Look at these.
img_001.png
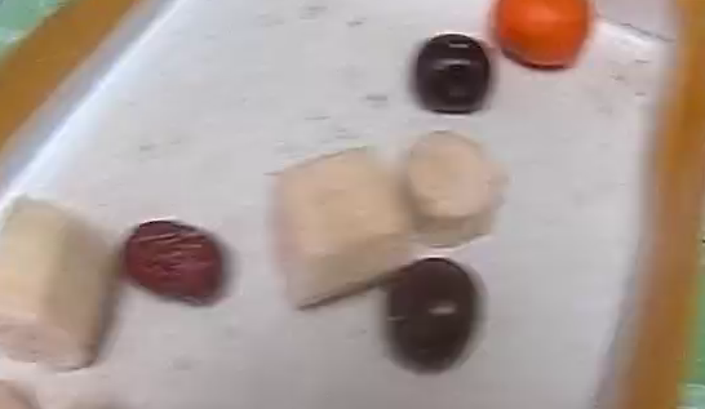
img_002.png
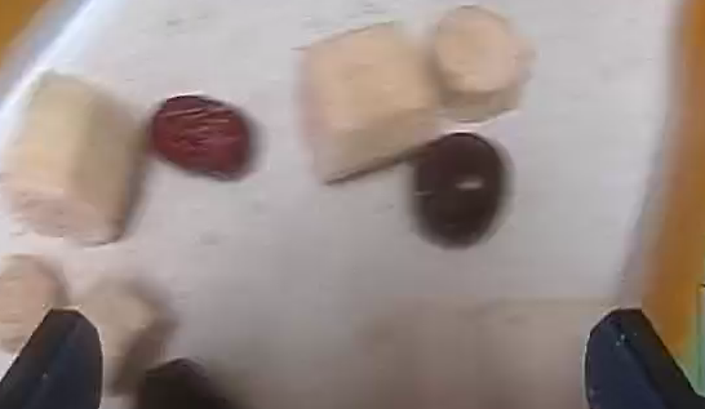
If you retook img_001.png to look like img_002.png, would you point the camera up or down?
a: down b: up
a: down

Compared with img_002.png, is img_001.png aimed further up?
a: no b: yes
b: yes

